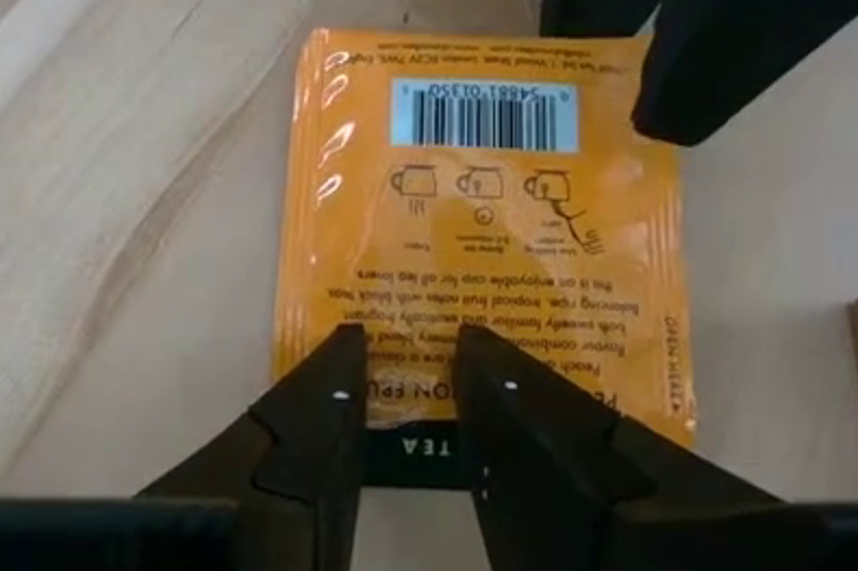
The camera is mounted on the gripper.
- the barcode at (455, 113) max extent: 2.7 centimeters
